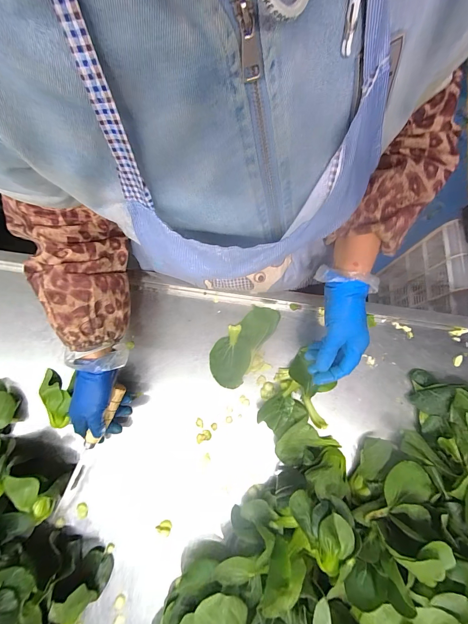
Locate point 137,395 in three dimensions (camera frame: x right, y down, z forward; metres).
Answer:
(-0.153, 0.132, 0.472)

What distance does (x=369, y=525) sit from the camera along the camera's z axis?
0.371 m

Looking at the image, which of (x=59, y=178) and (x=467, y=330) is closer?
(x=59, y=178)

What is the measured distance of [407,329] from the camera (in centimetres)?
47.7

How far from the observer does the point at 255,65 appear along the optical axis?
0.546ft

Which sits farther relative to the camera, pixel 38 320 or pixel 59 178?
pixel 38 320

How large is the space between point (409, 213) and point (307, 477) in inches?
13.41

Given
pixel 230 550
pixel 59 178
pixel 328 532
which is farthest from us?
pixel 230 550

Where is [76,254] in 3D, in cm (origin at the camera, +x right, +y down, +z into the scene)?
(-18.9, -6.9, 35.6)

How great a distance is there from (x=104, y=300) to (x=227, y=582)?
1.267 feet

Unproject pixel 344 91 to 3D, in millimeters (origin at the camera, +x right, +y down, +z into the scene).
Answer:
(71, -142, 192)

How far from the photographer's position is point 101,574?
1.359ft

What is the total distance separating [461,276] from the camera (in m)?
0.761

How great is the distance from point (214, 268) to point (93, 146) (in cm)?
12.7

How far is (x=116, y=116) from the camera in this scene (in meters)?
0.172

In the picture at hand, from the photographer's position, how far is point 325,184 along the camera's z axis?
0.217 m

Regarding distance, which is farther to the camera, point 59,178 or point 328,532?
point 328,532

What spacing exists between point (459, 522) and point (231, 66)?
0.527m

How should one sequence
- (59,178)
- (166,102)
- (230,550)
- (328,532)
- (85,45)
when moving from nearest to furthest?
(85,45)
(166,102)
(59,178)
(328,532)
(230,550)

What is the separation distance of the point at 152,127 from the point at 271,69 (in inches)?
3.08

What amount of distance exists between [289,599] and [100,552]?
0.271 m

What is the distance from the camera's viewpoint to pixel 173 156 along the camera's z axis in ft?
0.662

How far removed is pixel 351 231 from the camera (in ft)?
1.133
